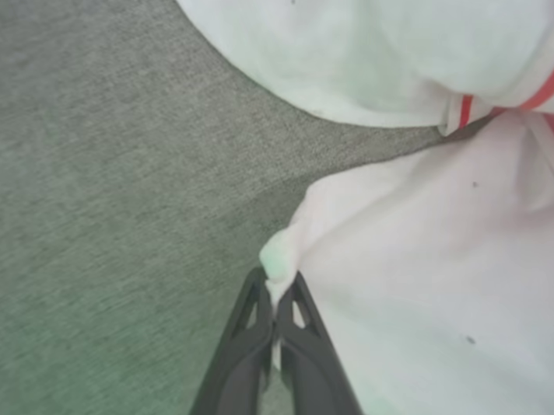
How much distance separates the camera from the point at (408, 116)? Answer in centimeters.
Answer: about 12.0 centimeters
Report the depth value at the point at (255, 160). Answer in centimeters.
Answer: about 11.4 centimeters
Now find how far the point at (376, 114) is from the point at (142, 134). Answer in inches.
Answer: about 2.7 inches
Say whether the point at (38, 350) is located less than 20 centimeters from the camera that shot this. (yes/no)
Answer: yes
